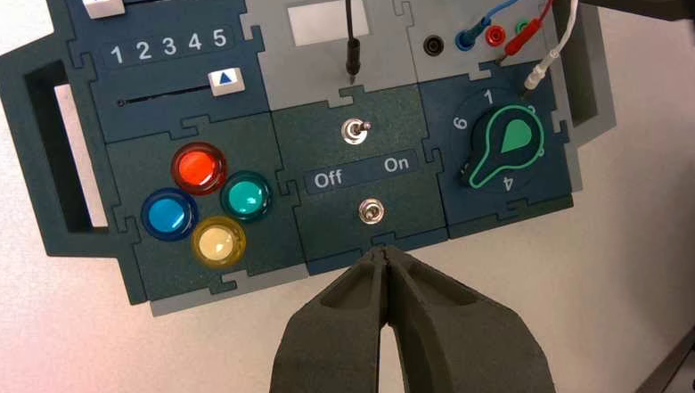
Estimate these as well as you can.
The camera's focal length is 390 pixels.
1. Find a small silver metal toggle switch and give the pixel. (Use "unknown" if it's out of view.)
(372, 211)
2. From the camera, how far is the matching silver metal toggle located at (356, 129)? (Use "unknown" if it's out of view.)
around 25.4 cm
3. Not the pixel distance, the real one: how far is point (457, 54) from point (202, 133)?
around 17.6 cm
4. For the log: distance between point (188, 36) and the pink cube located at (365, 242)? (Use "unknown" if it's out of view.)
unknown
